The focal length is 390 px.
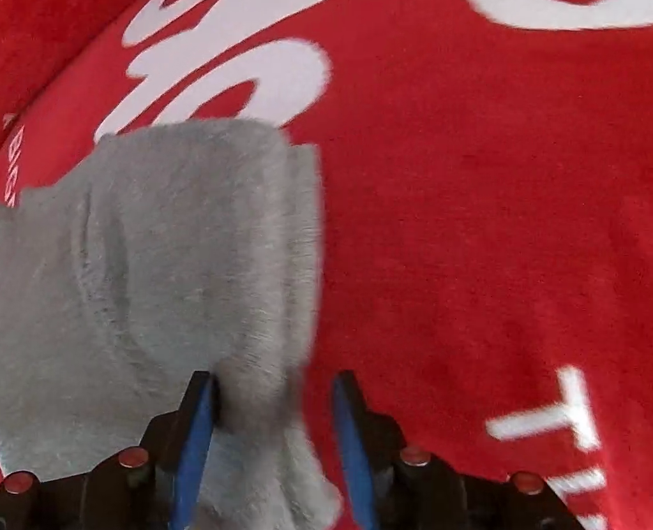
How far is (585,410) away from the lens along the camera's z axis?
0.11 metres

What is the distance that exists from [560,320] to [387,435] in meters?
0.08

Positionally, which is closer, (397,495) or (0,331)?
(397,495)

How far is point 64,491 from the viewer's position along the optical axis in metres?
0.06

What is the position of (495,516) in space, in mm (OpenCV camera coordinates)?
(39, 53, 67)

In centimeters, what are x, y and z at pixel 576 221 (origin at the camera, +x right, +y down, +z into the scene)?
(9.0, -1.6, 11.9)

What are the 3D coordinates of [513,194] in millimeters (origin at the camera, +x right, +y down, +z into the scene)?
(68, -26, 129)

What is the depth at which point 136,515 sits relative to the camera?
58mm

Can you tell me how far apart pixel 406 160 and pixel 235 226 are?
6.9 cm

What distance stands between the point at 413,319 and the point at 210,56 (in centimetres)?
17.7

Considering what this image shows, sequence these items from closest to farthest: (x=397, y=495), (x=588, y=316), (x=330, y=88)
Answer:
(x=397, y=495), (x=588, y=316), (x=330, y=88)

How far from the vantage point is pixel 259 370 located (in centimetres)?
11.8

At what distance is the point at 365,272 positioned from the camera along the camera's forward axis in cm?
14.6

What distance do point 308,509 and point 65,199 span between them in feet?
0.61

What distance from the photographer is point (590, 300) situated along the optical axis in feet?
0.38

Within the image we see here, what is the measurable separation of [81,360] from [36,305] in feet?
0.16

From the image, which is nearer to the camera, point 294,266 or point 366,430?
point 366,430

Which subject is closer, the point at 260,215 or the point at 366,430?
the point at 366,430

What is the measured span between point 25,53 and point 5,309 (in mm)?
222

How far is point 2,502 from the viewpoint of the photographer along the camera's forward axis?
48 mm

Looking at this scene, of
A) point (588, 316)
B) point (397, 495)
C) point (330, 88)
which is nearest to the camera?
point (397, 495)

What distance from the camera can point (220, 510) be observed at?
0.11 metres

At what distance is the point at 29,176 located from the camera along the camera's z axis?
0.901ft
